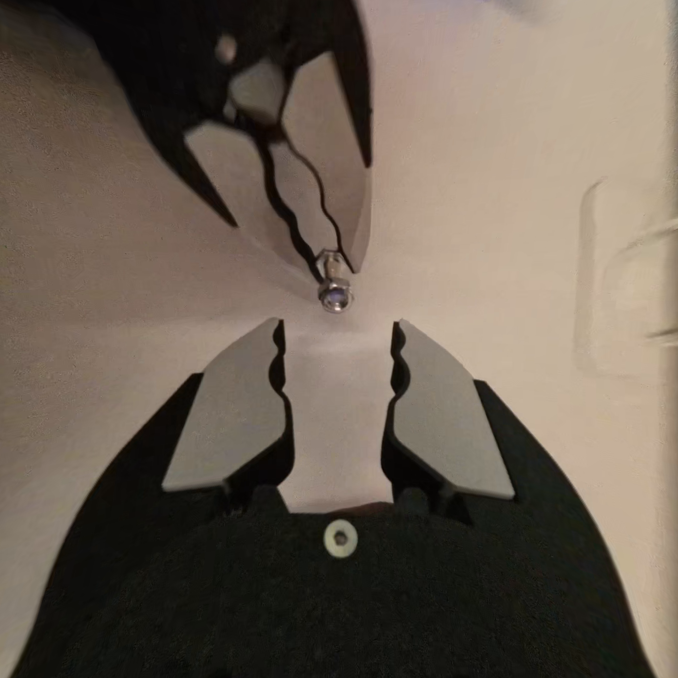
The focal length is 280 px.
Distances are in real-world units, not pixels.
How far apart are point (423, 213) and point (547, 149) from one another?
0.185 metres

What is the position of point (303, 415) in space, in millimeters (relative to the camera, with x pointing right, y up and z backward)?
(-27, -57, -213)

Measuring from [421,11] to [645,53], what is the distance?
0.351m

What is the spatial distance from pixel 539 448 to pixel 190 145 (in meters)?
0.165

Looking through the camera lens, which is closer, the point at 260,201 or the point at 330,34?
the point at 330,34

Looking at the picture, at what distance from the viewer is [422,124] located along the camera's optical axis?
0.824ft

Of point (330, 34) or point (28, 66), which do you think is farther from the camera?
point (28, 66)

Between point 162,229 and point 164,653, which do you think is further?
point 162,229

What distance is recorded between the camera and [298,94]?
0.111m

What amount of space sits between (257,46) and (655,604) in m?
0.734

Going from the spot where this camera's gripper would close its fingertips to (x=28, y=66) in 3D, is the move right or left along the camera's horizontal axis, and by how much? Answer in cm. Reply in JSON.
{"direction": "left", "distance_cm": 17.5}

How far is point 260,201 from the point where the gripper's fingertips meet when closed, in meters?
0.067

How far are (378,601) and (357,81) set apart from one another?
152 millimetres

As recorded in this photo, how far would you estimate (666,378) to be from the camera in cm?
39.6

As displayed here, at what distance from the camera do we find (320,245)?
21.8 centimetres

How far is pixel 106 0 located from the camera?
0.306 feet

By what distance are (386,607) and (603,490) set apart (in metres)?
0.468

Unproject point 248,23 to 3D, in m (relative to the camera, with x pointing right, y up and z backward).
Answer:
(-0.031, 0.108, -0.097)

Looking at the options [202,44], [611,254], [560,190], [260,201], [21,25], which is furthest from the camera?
[611,254]

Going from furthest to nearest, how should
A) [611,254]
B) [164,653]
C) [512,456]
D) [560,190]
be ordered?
[611,254], [560,190], [512,456], [164,653]

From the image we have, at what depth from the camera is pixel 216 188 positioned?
5.20 inches

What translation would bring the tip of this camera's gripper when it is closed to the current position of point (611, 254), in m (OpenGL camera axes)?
(0.329, 0.091, -0.199)

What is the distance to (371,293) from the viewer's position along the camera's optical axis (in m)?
0.234

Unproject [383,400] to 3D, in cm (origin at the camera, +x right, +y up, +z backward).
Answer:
(3.7, -5.1, -23.8)

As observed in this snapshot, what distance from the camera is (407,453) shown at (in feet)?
0.219

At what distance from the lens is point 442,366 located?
9.4 centimetres

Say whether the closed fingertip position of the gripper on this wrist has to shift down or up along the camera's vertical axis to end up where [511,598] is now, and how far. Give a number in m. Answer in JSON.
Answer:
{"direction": "down", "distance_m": 0.049}
